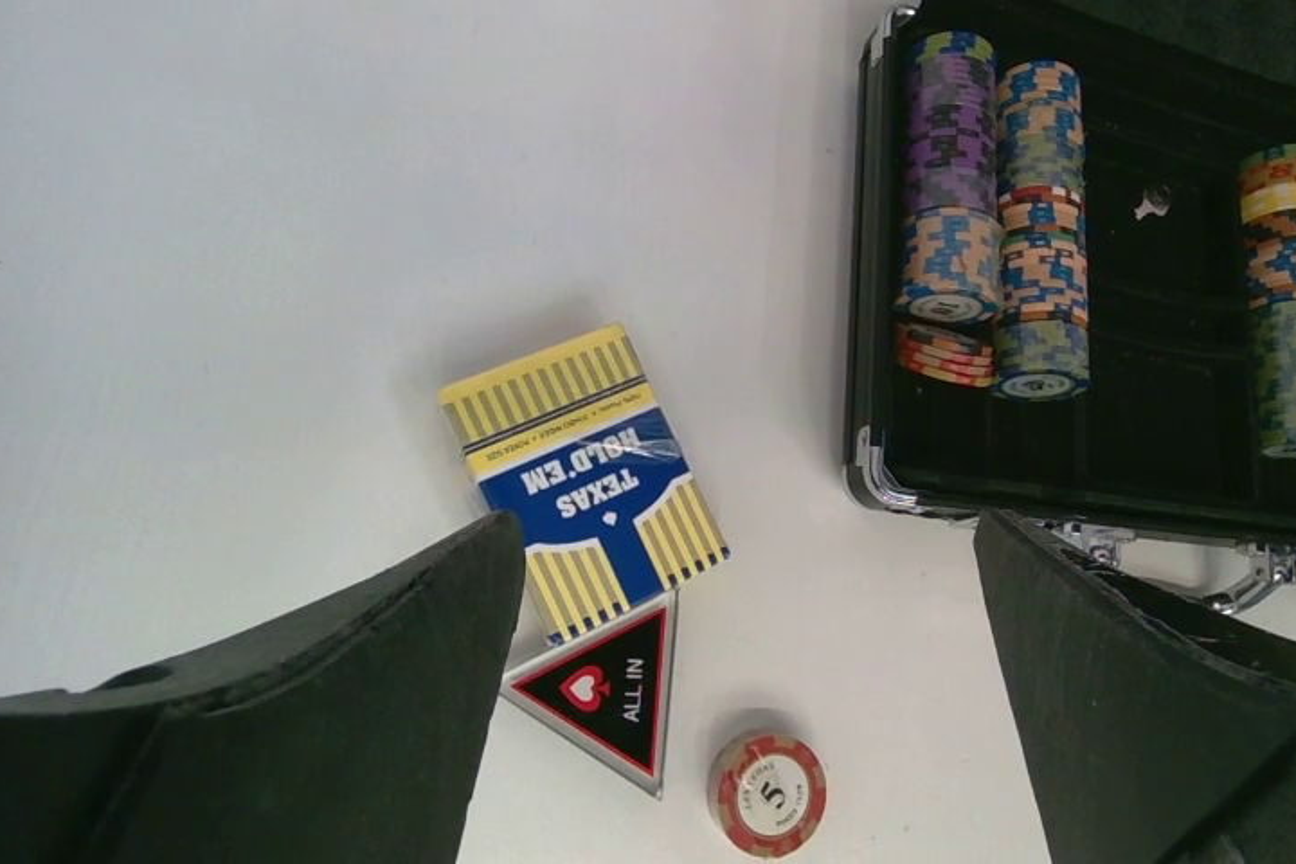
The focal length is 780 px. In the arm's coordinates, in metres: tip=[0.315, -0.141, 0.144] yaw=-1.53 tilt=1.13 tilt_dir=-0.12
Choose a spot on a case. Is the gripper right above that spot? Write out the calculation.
Case: pixel (1217, 80)
Where the gripper would land: (635, 562)
Gap right in the image ~ 0.268 m
Gap up in the image ~ 0.232 m
Image right, in the arm's axes = (cos(yaw), sin(yaw)) = (cos(-1.53), sin(-1.53)) = (0.041, -0.999)
Image up, in the arm's axes = (-sin(yaw), cos(yaw)) = (0.999, 0.041)
Move = gap right * image right + gap up * image up = 0.268 * (0.041, -0.999) + 0.232 * (0.999, 0.041) = (0.243, -0.258) m
New position = tip + move = (0.315, -0.141) + (0.243, -0.258) = (0.558, -0.399) m
Distance to move = sqrt(0.243**2 + (-0.258)**2) = 0.354 m
Lined up (within 0.02 m)? 0.354 >= 0.02, so no
